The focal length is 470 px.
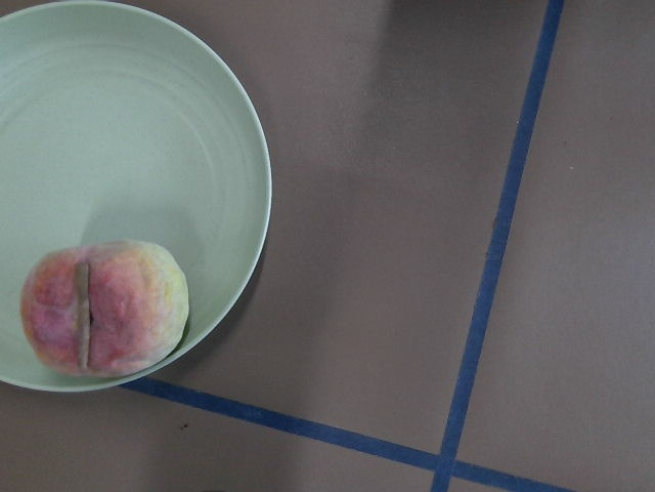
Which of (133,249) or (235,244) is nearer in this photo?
(133,249)

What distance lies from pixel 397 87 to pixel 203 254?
162mm

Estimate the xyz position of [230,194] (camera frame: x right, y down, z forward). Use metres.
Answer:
(-0.060, -0.031, 0.288)

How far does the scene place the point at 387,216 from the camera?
11.72 inches

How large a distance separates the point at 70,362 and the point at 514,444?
0.254 m

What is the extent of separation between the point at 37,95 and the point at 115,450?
223 mm

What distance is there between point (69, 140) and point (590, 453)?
374 mm

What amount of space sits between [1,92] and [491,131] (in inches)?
12.08

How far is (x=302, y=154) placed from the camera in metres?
0.301

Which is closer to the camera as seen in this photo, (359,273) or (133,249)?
(133,249)

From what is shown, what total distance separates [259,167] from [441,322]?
0.145 m

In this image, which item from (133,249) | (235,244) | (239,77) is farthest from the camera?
(239,77)

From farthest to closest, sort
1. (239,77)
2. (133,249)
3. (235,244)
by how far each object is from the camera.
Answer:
(239,77), (235,244), (133,249)

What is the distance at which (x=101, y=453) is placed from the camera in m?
0.286

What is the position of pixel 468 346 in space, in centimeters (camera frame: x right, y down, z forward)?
(8.6, 6.3, 29.2)

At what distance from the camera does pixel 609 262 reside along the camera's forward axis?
0.296 m

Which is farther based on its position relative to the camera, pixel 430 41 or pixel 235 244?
pixel 430 41

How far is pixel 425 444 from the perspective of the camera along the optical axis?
287mm

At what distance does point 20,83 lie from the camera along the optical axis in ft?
0.956

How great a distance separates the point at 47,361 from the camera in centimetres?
23.2

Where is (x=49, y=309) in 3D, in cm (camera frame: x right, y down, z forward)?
(-13.5, 3.1, 22.9)

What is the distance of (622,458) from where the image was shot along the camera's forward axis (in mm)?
289

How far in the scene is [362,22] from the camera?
0.309m
